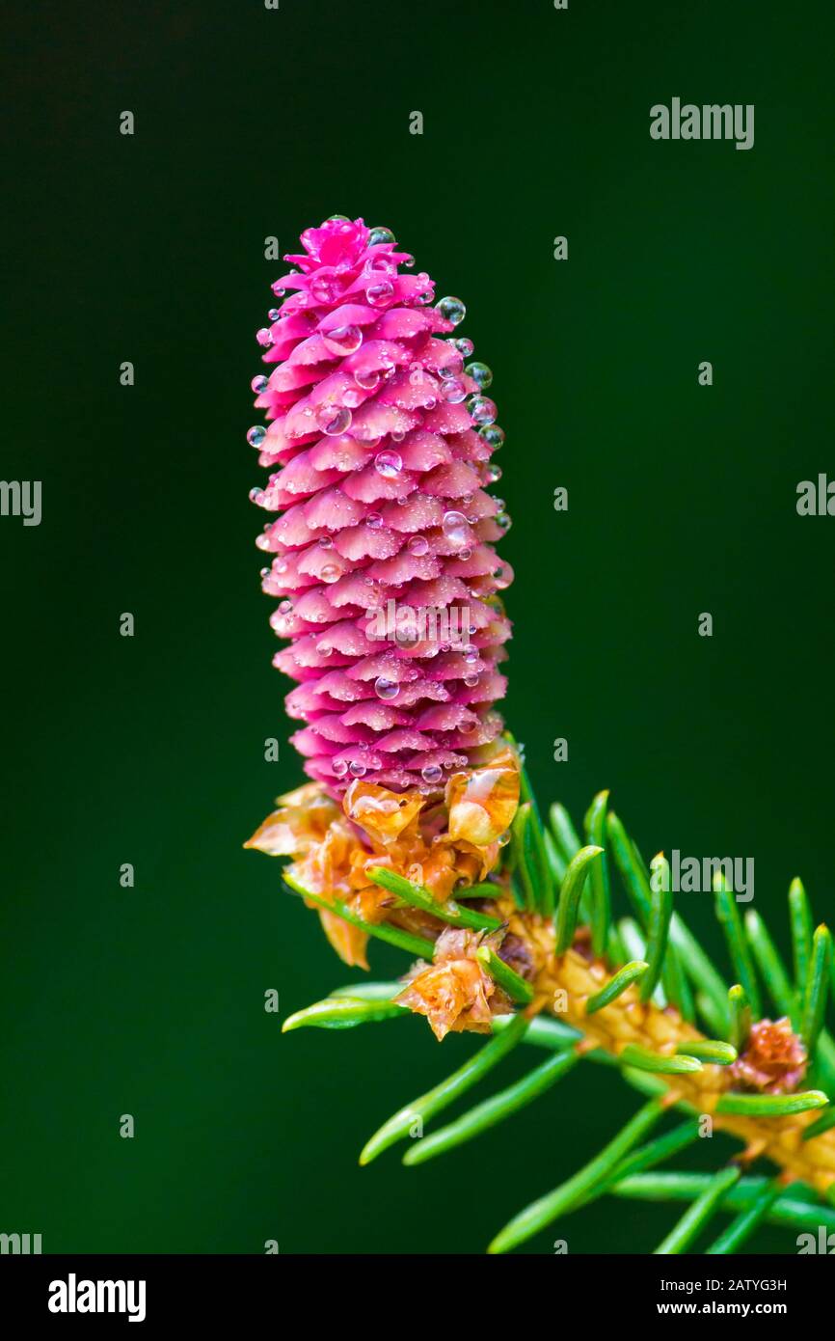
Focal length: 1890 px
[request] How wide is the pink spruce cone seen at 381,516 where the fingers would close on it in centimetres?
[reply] 1.7
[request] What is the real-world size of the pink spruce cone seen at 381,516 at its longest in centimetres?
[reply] 4.1
